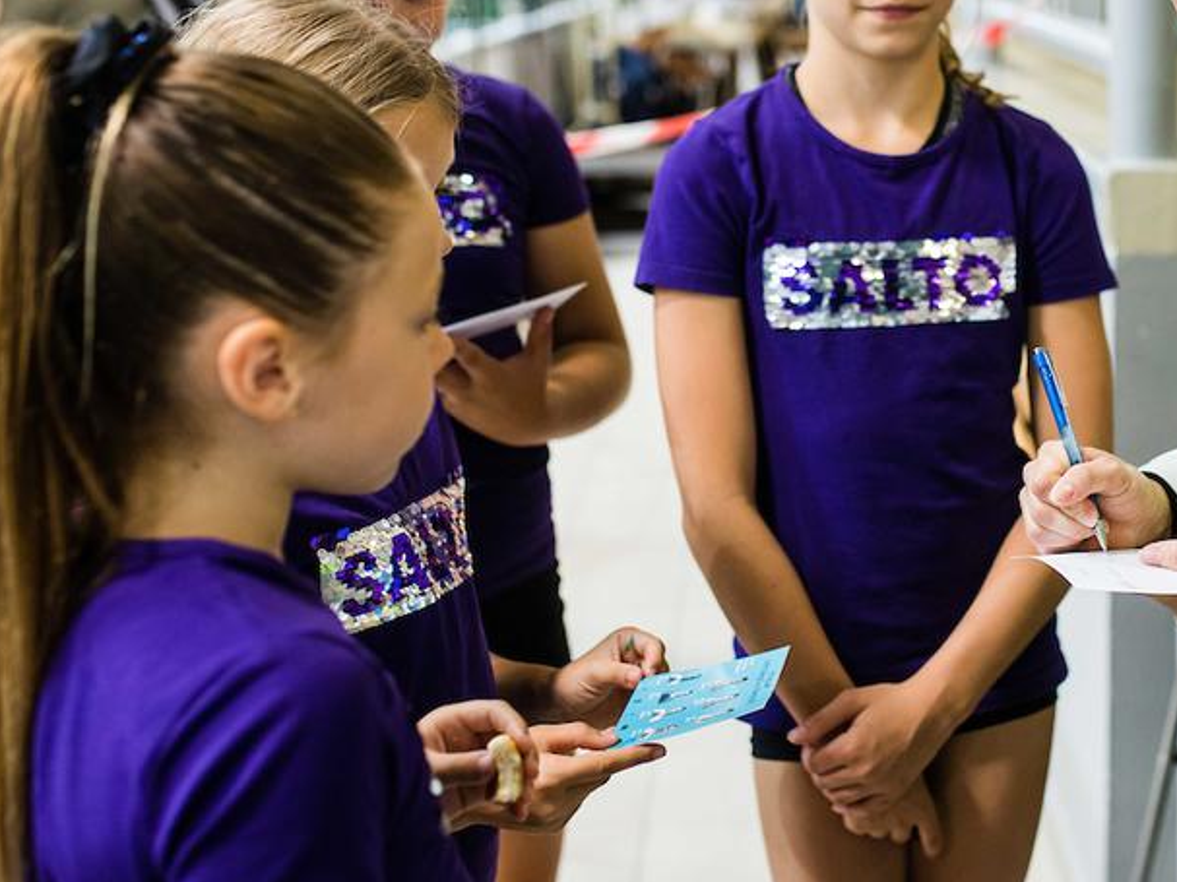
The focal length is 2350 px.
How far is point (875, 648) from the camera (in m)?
1.724
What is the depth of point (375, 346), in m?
1.180
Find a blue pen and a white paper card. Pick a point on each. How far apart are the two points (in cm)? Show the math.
Blue pen: at (1065, 425), depth ≈ 148.3 cm
White paper card: at (1133, 574), depth ≈ 140.2 cm
Offset across the image ≈ 9.1 cm
Depth offset = 148.3 − 140.2 = 8.1 cm
Straight-line distance = √(offset across the image² + depth offset²) = √(9.1² + 8.1²) = 12.2 cm
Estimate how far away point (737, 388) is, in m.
1.717
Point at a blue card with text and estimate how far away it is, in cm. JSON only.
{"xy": [699, 698], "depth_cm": 128.8}
